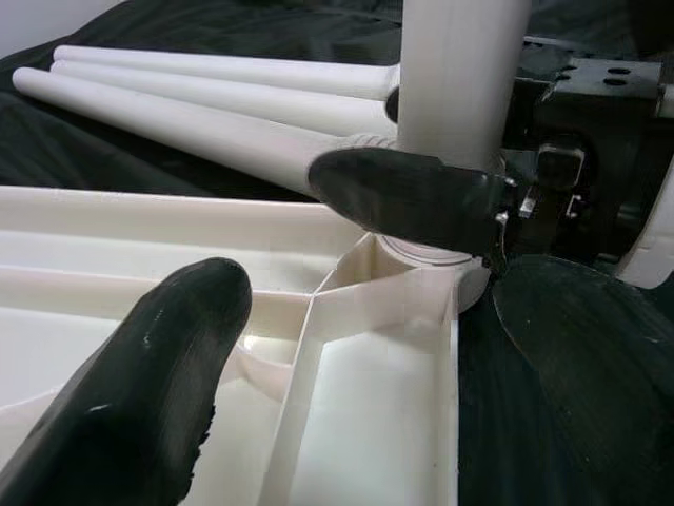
depth of point column 535, row 186
(a) 75 mm (b) 129 mm
b
Between point column 441, row 452 and point column 469, row 80, what's the distance?
(a) 122 mm (b) 72 mm
a
Point column 431, row 409 from point column 352, row 483, distance?
(a) 39 mm (b) 28 mm (c) 20 mm
a
Check which of point column 352, row 483 and point column 201, row 361 is farther from the camera.
(a) point column 201, row 361 (b) point column 352, row 483
b
Give me the depth of point column 469, row 80.
(a) 77 mm (b) 47 mm (c) 127 mm
c
Taking depth into account, what's the distance between point column 182, row 235 and point column 201, row 361?
(a) 180 mm (b) 306 mm
a
